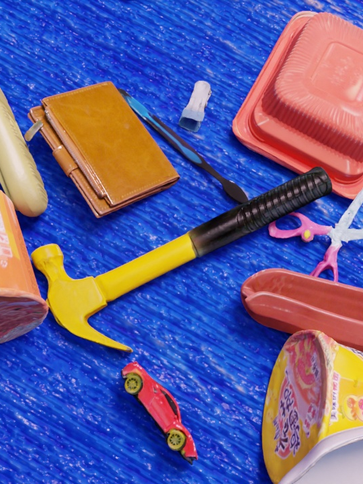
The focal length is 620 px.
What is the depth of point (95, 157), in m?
0.60
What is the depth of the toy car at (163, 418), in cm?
56.3
